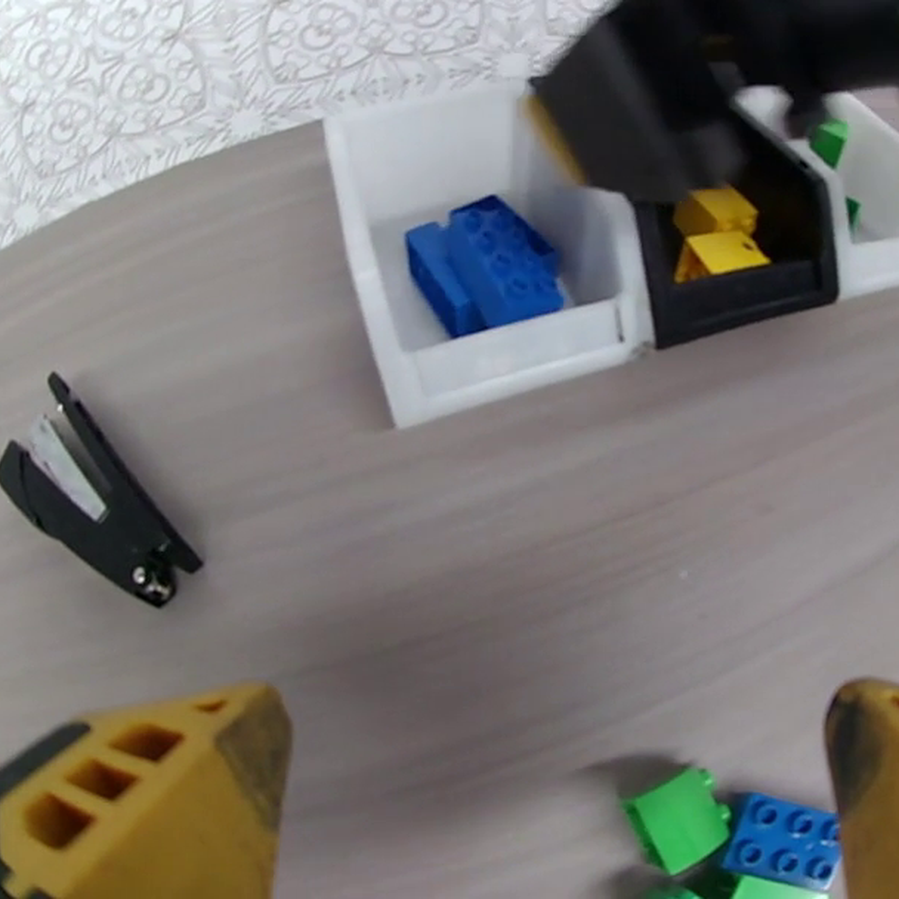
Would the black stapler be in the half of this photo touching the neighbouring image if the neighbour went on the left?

Yes

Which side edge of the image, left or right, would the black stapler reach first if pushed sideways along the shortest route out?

Left

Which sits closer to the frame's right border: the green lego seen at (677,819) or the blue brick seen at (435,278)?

The green lego

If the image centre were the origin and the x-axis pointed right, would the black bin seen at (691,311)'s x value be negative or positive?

Positive

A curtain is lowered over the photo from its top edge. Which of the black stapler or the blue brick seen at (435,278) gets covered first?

The blue brick

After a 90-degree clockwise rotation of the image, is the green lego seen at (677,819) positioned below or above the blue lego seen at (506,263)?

Below

